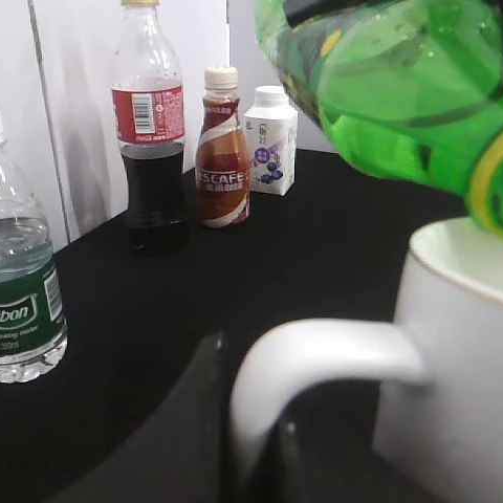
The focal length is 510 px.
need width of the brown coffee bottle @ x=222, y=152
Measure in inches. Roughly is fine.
around 2 in
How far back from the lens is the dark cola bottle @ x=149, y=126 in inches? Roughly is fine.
around 18 in
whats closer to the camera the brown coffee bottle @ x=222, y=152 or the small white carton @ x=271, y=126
the brown coffee bottle
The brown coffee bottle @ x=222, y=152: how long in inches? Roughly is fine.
around 6 in
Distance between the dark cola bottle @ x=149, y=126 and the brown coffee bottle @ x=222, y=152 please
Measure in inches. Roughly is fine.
around 4 in
